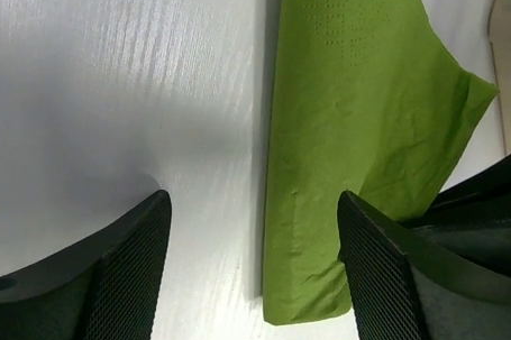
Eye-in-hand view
Camera distance of the green paper napkin near [376, 116] (centimeters)? 17.7
Where does the green paper napkin near [376, 116] sit laterally compared with the fingertips (centimeters)? 5.0 right
